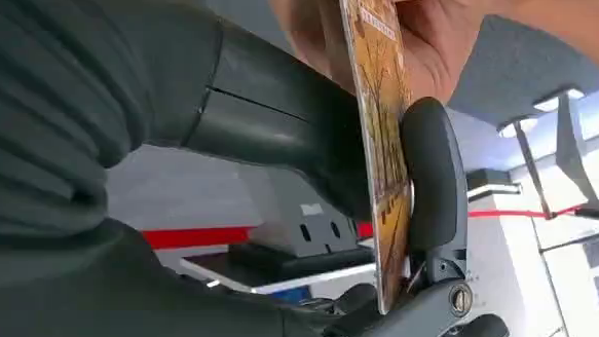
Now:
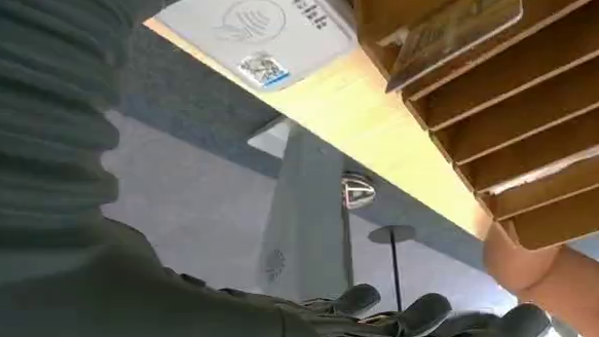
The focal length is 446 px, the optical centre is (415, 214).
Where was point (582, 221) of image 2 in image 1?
out of view
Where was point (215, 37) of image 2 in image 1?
out of view
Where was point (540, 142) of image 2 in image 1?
out of view
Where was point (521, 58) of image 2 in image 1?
out of view
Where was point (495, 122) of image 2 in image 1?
out of view
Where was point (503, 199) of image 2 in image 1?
out of view
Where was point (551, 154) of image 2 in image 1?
out of view
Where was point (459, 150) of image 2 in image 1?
out of view
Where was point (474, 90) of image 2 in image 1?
out of view
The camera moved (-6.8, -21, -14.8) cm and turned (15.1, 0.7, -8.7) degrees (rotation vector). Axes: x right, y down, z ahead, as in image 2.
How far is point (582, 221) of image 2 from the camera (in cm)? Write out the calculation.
Same point in image 1: out of view, so can't triangulate
Estimated depth: about 28.1 cm
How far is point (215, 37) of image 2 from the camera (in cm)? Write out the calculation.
Same point in image 1: out of view, so can't triangulate
Estimated depth: about 24.1 cm
